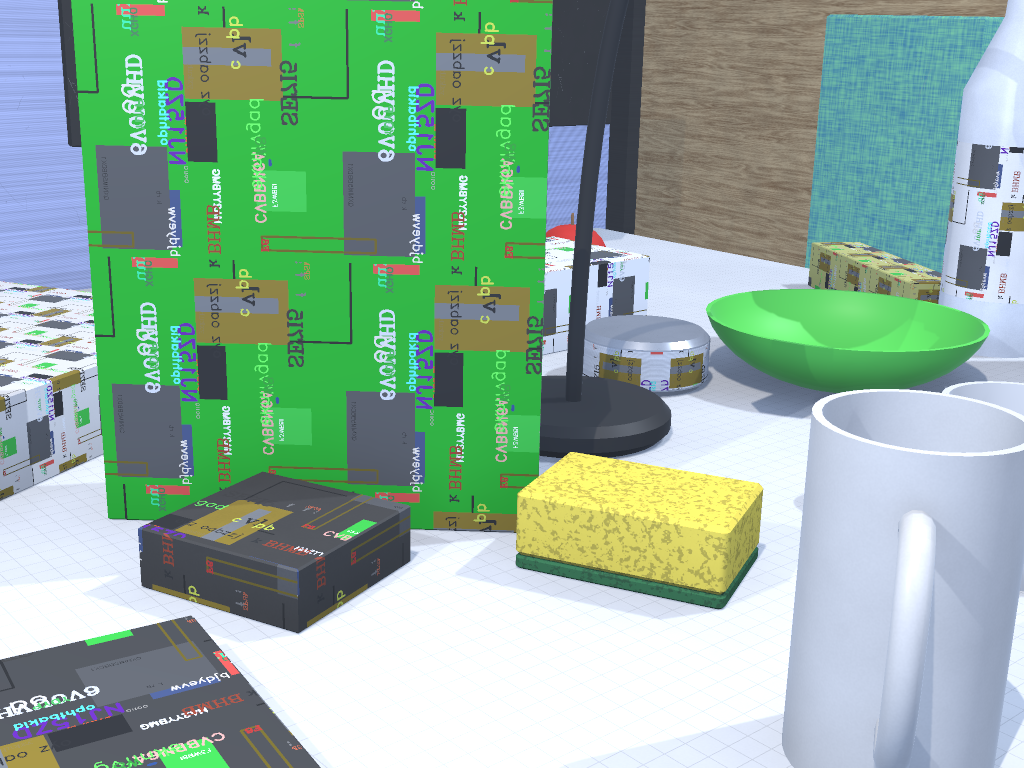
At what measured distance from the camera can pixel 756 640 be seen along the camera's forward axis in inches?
19.14

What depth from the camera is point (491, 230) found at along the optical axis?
1.783 ft

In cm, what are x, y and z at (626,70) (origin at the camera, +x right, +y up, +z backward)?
(20.6, 56.3, -227.0)

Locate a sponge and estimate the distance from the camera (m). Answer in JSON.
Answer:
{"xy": [640, 528], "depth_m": 0.515}

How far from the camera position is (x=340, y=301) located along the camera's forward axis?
1.819 feet

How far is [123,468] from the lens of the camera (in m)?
0.580

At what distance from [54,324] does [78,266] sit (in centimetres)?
34.3

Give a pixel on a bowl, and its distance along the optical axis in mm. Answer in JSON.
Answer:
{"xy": [847, 331], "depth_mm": 913}

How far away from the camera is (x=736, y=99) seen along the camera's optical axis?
12.697ft

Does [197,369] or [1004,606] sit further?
[197,369]

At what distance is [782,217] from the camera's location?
3.781 metres

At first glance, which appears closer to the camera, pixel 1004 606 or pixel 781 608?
pixel 1004 606

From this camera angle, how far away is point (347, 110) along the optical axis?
1.744 feet

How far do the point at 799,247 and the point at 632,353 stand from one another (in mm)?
3077

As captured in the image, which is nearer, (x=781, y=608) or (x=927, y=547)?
(x=927, y=547)

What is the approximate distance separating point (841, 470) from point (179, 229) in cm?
31.4

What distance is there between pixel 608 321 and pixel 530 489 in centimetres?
32.3

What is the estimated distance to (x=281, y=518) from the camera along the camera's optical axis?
20.60 inches

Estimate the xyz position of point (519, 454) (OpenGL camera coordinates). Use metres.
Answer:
(0.003, -0.032, -0.571)
